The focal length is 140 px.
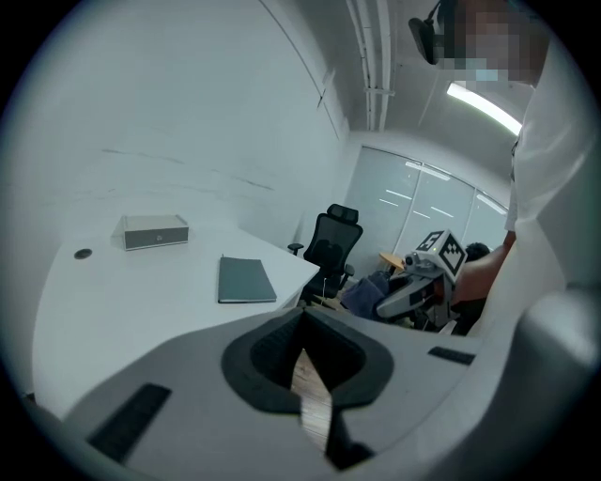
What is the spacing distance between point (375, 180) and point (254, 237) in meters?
2.164

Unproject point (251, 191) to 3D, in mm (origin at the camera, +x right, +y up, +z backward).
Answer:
(-313, 286, -811)

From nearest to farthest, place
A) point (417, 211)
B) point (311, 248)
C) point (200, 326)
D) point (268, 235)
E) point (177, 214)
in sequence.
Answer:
point (200, 326) → point (177, 214) → point (268, 235) → point (311, 248) → point (417, 211)

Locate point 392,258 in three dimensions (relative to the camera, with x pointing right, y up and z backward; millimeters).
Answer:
(1185, -272, -1670)

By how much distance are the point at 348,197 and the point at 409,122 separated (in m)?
1.782

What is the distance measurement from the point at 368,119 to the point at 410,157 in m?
0.909

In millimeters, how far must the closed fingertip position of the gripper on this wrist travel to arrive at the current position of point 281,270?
420

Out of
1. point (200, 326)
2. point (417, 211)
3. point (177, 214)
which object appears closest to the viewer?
point (200, 326)

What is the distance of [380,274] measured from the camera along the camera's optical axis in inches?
8.79

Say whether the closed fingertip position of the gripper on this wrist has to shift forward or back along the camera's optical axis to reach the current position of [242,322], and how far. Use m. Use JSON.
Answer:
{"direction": "back", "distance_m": 0.033}

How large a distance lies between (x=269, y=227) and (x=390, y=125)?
263.5cm

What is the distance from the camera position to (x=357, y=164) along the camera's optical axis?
7.057 ft

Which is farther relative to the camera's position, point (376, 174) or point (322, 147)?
point (376, 174)

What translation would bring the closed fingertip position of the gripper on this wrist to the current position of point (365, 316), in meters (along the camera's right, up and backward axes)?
(0.084, -0.061, -0.072)

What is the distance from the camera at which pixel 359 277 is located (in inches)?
88.81

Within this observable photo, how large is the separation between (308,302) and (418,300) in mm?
1259

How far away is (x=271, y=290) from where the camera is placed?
374 millimetres

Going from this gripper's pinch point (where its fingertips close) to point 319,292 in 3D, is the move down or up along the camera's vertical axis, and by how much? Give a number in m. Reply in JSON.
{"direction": "down", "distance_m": 0.359}

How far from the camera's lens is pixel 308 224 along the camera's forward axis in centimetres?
185.8

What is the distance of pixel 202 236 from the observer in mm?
547

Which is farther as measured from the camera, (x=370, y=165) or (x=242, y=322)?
(x=370, y=165)

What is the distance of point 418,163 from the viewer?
1.778 meters

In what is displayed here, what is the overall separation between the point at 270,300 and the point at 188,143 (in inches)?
24.94

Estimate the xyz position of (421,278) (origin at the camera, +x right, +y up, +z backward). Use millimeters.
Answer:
(191, -66, -185)

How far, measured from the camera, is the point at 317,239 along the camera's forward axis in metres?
1.473

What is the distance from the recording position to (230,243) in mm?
581

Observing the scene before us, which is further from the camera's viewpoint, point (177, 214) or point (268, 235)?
point (268, 235)
